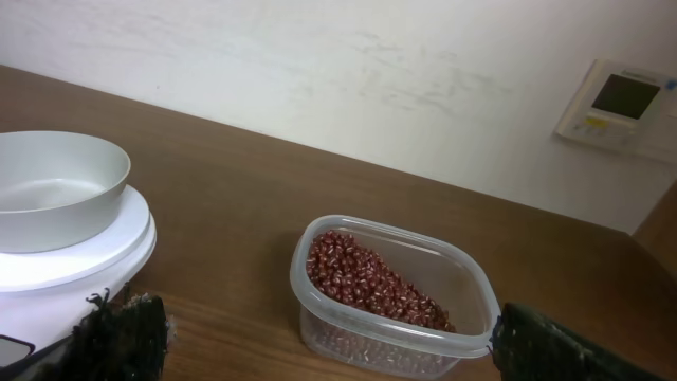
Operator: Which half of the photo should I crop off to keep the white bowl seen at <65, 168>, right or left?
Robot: Right
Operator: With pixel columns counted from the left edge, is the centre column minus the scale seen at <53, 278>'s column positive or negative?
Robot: Positive
